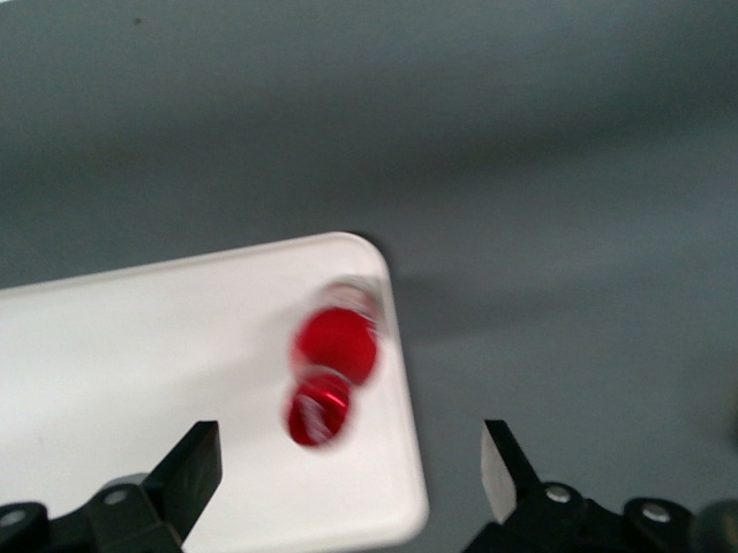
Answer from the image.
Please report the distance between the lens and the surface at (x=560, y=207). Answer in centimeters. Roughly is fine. 34 centimeters
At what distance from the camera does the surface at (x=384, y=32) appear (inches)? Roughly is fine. 13 inches
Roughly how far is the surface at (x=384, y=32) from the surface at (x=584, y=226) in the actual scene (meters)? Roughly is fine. 0.21 meters
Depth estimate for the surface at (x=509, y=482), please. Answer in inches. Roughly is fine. 4 inches
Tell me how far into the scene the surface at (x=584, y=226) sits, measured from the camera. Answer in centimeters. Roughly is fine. 34 centimeters
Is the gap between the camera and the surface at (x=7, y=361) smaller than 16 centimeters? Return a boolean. false
